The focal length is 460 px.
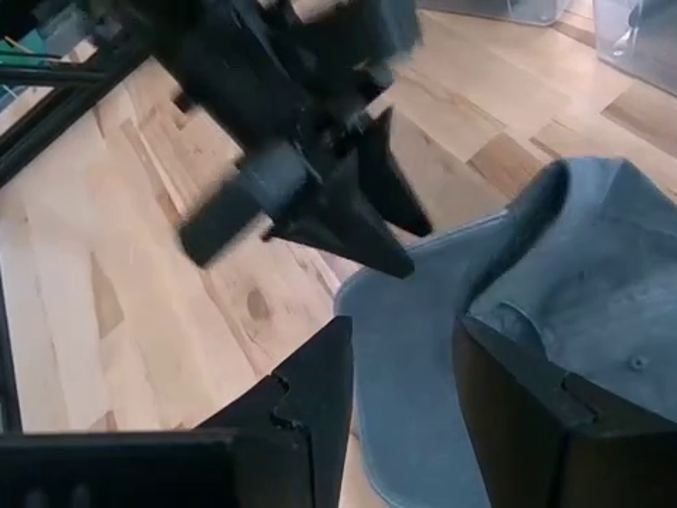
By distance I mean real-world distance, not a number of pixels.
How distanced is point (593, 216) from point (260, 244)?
265mm

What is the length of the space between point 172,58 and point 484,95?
251mm

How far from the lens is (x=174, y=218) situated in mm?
472

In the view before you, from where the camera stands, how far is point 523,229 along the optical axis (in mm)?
260

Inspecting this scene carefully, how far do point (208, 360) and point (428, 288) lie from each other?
0.199 meters

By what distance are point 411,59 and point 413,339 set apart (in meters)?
0.268

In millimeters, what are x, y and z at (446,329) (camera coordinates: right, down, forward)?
(69, 48, 284)

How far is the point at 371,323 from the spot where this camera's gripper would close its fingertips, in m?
0.198

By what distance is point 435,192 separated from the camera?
35.1cm

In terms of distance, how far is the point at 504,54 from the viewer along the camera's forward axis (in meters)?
0.376

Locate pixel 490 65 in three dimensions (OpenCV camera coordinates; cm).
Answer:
(12.9, -16.0, 37.8)

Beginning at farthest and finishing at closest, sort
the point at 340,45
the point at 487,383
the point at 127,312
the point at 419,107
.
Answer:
the point at 127,312 > the point at 419,107 > the point at 340,45 > the point at 487,383

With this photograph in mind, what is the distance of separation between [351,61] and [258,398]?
0.165 metres

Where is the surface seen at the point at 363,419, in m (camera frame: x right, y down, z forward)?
(0.016, 0.106, 0.290)

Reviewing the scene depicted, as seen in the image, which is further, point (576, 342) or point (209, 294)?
point (209, 294)

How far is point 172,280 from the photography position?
0.435 metres

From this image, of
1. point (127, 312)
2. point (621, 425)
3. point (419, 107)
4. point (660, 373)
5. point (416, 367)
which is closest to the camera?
point (621, 425)

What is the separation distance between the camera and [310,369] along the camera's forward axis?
0.076 metres

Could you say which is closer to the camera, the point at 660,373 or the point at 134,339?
the point at 660,373

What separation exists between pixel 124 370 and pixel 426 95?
361 millimetres

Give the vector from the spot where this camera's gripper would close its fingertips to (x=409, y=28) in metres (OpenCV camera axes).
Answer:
(0.013, -0.113, 0.081)

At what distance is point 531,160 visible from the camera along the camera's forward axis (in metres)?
0.326

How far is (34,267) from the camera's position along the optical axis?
54.1cm

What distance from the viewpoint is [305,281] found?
0.369 m

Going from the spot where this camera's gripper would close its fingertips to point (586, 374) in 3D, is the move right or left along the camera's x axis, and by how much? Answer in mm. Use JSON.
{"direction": "right", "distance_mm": 114}

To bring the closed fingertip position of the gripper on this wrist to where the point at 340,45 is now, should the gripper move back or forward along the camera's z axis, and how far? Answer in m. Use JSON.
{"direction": "forward", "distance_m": 0.085}

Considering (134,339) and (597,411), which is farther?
(134,339)
